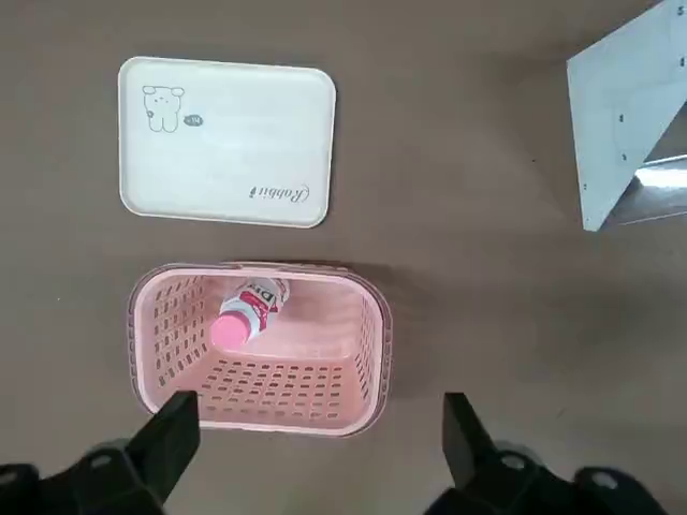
Who's closer to the camera, the surface at (569, 157) or the surface at (268, 315)? -> the surface at (268, 315)
Range to the surface at (660, 413)? In m, please. -> 0.652 meters
Does the surface at (554, 370) sit beyond the 0.8 meters mark from the camera? (yes/no) -> no
Let me know the depth of the surface at (240, 82). In m, please. -> 0.583 meters
i need the depth for the surface at (502, 319)
In m, please. -> 0.634 meters
